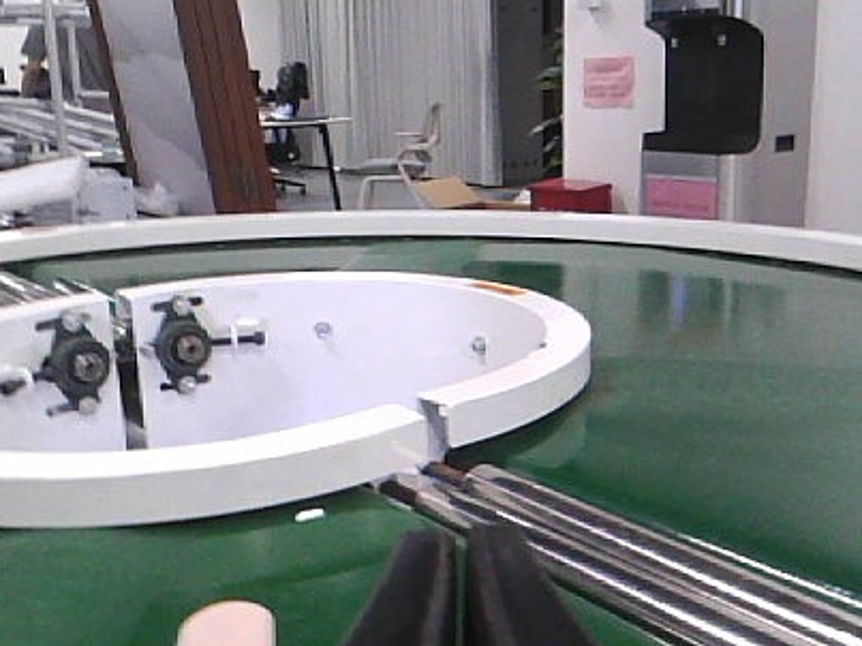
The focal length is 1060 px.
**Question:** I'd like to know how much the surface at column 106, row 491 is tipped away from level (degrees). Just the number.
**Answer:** 85

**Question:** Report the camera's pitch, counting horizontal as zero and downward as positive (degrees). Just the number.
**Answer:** 14

